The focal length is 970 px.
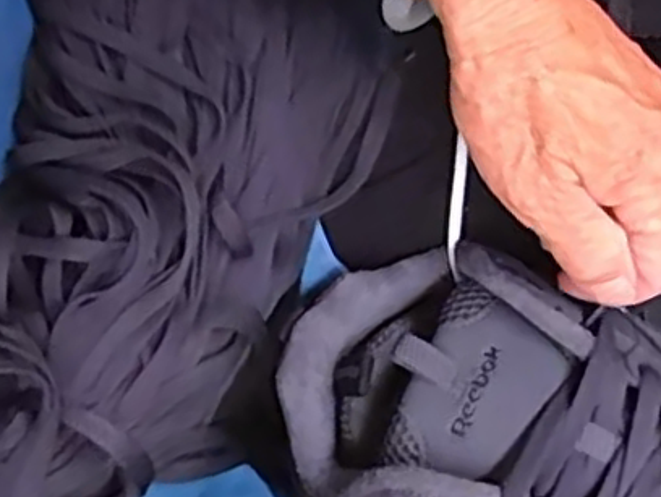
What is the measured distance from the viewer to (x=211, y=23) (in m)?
0.370

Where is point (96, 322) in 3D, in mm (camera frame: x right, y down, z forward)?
(-79, 25, 331)

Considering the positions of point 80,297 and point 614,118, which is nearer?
point 614,118

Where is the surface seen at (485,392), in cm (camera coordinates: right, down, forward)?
(5.3, 4.9, 32.9)

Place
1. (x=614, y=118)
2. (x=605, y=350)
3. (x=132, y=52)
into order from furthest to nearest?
(x=132, y=52) > (x=605, y=350) > (x=614, y=118)

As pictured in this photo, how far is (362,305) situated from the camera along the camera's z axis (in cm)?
37.7

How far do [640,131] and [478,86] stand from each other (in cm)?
5.1

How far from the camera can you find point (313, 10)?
377 millimetres

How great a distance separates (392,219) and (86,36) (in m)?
0.137

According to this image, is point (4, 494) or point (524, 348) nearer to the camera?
point (4, 494)

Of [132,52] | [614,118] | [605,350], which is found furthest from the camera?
[132,52]

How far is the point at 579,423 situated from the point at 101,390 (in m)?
0.160

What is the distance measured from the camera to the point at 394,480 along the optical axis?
314 mm

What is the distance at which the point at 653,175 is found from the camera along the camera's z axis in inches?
11.37

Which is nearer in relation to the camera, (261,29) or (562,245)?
(562,245)

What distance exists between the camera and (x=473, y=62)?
0.291m

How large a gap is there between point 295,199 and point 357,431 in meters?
0.092

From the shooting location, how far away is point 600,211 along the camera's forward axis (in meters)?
0.303

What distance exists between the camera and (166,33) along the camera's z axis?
1.205 feet

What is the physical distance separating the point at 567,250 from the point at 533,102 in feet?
0.159

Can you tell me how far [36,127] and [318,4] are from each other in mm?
117

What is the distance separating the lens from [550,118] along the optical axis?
11.22 inches

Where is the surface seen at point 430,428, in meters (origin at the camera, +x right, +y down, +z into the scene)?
(0.034, 0.062, 0.330)
